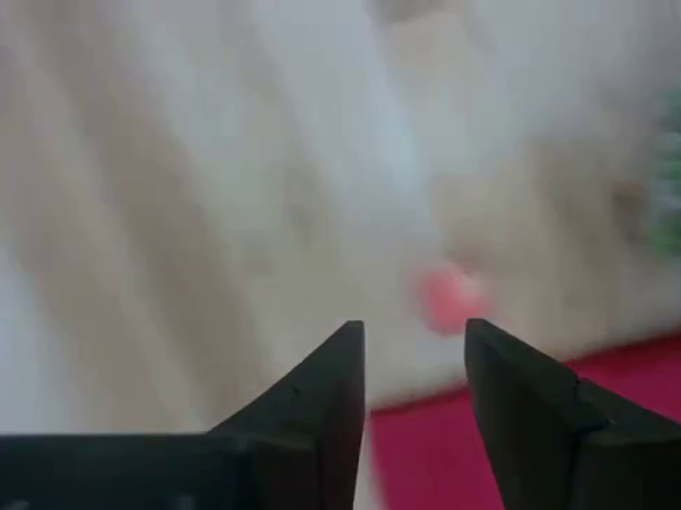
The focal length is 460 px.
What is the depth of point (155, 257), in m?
0.190
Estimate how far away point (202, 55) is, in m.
0.182
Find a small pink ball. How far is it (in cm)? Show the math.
Location: (451, 296)
Edge pixels: (424, 310), (478, 288)
Span in the image = √((478 - 424)² + (310 - 288)²) = 58 px
Physical span ≈ 2.6 cm
Distance from the camera = focal length × physical span / span in the image = 460 × 2.6 / 58 = 20.6 cm
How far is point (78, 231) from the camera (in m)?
0.185
